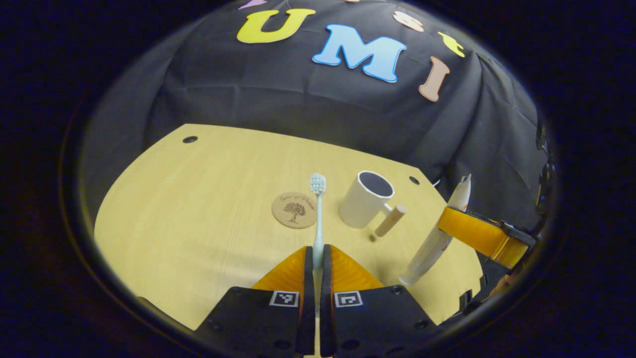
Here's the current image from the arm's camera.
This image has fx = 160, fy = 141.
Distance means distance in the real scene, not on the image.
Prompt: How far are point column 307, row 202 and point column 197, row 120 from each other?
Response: 81.5 cm

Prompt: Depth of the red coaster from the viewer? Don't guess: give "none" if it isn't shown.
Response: none

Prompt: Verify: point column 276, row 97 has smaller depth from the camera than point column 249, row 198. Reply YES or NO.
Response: NO

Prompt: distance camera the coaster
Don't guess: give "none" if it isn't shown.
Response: 33.2 cm

